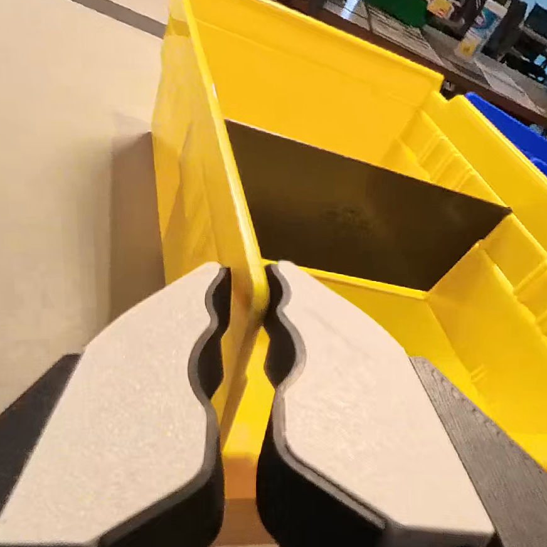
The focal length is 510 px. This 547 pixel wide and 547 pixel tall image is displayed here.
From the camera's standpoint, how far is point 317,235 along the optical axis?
28.4cm

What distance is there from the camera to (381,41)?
174.5cm

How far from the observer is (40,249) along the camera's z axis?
23.8cm

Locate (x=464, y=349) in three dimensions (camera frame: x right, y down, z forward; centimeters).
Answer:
(11.2, 4.6, 30.2)

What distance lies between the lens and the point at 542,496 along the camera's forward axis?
0.069 metres

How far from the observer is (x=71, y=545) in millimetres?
60

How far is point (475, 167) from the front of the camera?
0.335m

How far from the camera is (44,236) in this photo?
9.65 inches

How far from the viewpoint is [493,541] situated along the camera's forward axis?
2.49 inches

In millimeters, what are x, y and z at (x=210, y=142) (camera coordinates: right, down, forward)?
(-23, -45, 180)

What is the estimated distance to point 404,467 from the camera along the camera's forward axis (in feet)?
0.238

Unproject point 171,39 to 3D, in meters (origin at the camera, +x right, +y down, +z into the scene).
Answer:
(-0.058, -0.129, 0.288)
